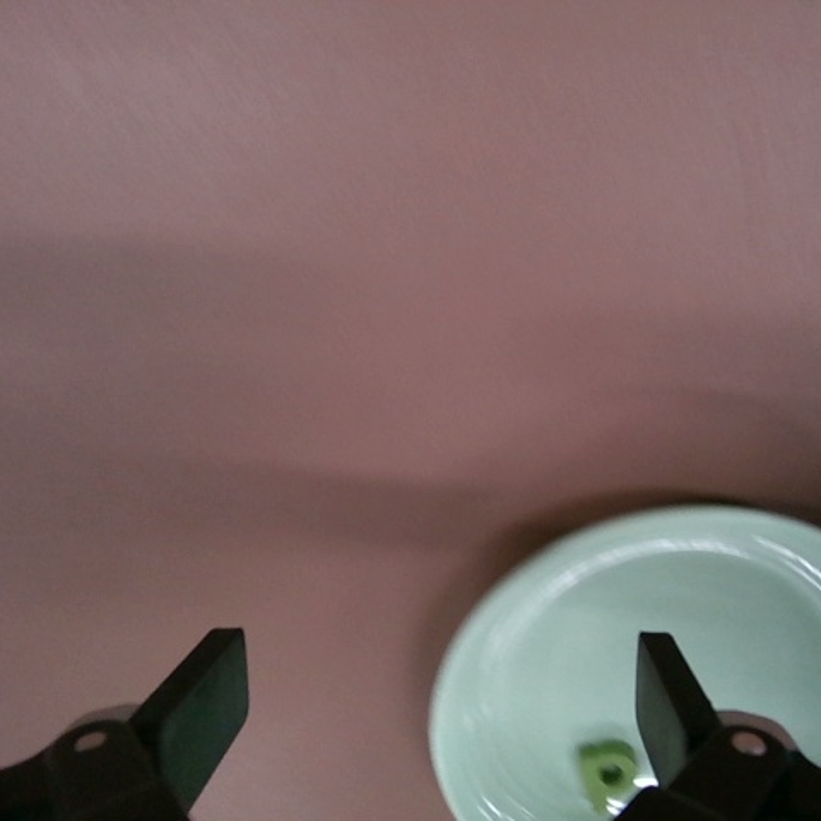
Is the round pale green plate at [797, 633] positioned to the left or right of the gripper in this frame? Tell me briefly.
I'm going with right.
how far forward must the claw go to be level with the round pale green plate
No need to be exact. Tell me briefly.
That'd be 4 inches.
